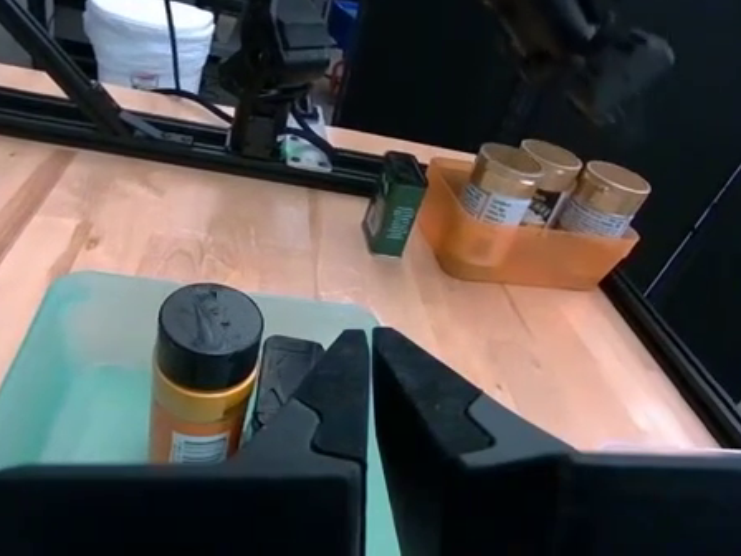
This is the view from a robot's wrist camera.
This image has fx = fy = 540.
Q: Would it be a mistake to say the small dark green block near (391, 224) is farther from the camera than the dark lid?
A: no
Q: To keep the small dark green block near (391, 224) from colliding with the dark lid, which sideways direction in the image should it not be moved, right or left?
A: left
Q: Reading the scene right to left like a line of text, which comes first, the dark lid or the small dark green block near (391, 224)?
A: the small dark green block
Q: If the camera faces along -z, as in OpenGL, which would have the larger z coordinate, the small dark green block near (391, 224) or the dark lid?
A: the dark lid
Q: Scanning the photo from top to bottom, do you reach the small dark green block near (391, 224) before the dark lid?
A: yes
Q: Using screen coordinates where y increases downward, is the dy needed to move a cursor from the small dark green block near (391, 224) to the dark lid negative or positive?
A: positive
